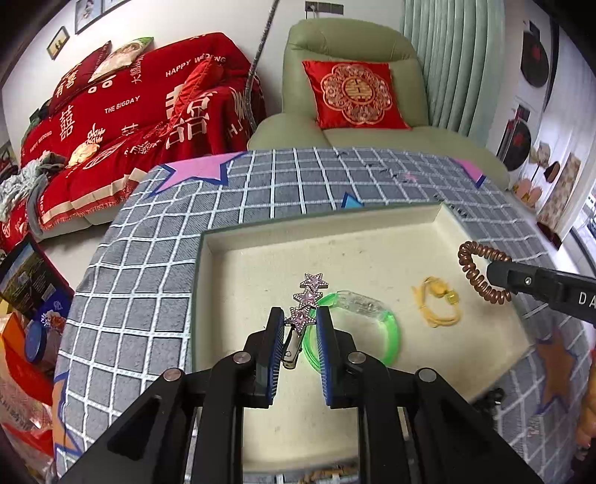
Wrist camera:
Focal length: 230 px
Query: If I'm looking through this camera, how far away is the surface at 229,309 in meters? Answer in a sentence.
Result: The z-distance from the camera to the surface at 229,309 is 0.190 m.
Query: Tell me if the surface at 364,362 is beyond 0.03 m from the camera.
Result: Yes.
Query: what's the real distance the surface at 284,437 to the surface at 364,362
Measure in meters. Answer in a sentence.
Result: Between the surface at 284,437 and the surface at 364,362, the distance is 0.110 m.
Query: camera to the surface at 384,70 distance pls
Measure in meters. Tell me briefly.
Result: The surface at 384,70 sits 0.761 m from the camera.
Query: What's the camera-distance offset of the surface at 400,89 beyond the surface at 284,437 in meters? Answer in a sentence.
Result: The depth of the surface at 400,89 minus the depth of the surface at 284,437 comes out to 0.699 m.
